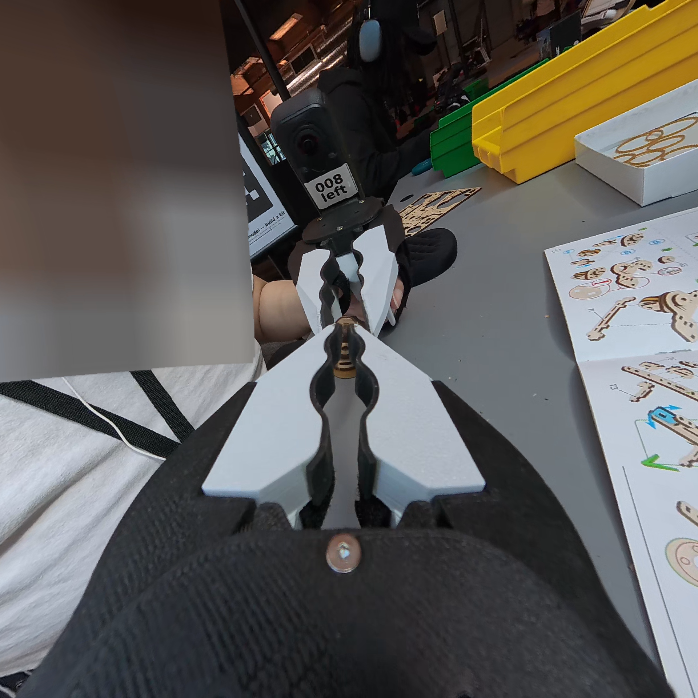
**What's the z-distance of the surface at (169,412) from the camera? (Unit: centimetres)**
25.3 cm

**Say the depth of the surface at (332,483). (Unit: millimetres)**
200 mm

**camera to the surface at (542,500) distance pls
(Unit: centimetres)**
6.2 cm

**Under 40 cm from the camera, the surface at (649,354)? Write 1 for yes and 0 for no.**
1

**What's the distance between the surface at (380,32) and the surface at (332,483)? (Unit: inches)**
54.9 in

